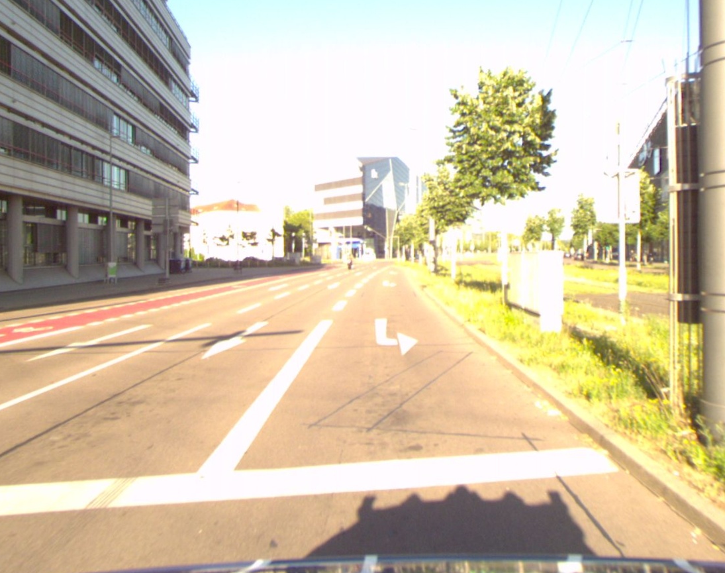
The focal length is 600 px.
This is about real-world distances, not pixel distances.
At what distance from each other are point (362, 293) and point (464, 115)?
12327mm

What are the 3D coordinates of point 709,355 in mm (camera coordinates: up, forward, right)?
(-487, 4311, 2486)

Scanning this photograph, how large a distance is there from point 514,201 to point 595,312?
5.27 m

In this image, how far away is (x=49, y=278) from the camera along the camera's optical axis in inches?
1168

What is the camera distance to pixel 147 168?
43.4 meters

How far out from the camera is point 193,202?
58.7m

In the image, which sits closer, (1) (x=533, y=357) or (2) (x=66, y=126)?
(1) (x=533, y=357)

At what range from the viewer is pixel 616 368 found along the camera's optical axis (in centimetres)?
802

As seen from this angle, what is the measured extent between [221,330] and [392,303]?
7.12 m

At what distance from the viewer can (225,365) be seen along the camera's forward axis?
9.45 metres

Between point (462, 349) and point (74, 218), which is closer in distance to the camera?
point (462, 349)

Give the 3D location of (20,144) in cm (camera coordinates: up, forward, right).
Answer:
(612, 2582, -1464)

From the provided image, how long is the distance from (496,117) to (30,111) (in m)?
22.2

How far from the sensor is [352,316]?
51.9ft

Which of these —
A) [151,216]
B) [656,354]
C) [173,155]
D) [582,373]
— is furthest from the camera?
[173,155]

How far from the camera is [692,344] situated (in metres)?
4.84

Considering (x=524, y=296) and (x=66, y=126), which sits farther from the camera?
(x=66, y=126)

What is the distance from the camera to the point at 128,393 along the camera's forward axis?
7.77 metres

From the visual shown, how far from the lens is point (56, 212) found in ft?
105

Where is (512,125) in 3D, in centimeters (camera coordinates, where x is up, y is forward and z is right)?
(367, 1351, 342)

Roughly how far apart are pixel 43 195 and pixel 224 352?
21.6 metres

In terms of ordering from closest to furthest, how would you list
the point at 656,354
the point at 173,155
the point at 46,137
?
the point at 656,354 < the point at 46,137 < the point at 173,155

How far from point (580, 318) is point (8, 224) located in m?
24.1
